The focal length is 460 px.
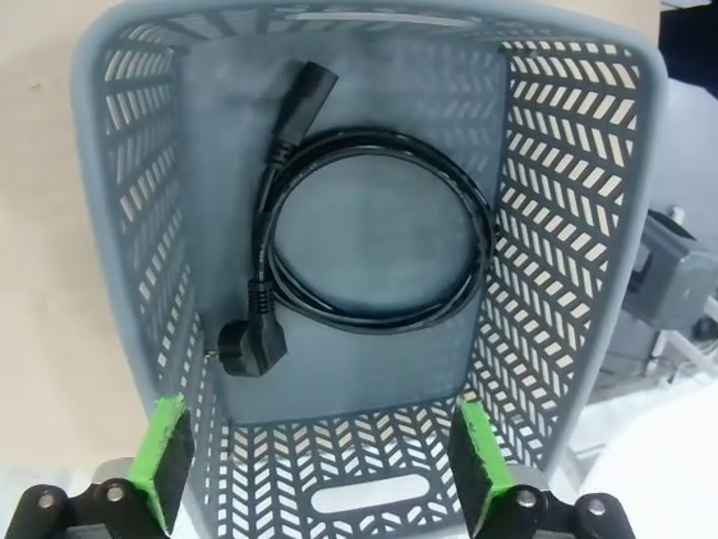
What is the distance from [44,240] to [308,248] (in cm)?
17.5

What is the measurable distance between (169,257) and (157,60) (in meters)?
0.097

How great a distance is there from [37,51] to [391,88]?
8.29 inches

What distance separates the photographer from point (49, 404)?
0.304 metres

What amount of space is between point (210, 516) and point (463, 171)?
0.854 feet

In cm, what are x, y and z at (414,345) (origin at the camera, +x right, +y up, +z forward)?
(4.2, -5.7, 34.6)

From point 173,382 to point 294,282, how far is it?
4.43 inches

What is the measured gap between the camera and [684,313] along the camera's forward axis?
3.805 feet

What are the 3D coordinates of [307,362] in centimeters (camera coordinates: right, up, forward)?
(-3.8, -6.7, 33.3)

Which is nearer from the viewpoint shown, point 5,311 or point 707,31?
point 5,311

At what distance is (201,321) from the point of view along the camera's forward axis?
0.957 feet

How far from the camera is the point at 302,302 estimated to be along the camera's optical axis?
298mm

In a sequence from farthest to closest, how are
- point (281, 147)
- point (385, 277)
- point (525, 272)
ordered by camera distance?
point (385, 277) → point (525, 272) → point (281, 147)

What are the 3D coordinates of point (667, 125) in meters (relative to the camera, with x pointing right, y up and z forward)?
(1.048, 0.497, 1.286)

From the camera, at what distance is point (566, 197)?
23.2cm

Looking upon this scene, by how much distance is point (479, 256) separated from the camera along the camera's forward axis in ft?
1.004

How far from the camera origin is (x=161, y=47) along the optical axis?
0.599 ft

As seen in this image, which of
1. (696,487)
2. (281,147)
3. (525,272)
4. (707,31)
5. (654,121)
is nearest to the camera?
(654,121)

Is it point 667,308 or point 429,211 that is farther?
point 667,308

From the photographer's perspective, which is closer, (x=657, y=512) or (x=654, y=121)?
(x=654, y=121)

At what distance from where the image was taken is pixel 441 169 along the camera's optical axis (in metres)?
0.272

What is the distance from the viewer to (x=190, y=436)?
0.133 meters

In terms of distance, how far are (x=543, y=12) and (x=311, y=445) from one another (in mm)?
315
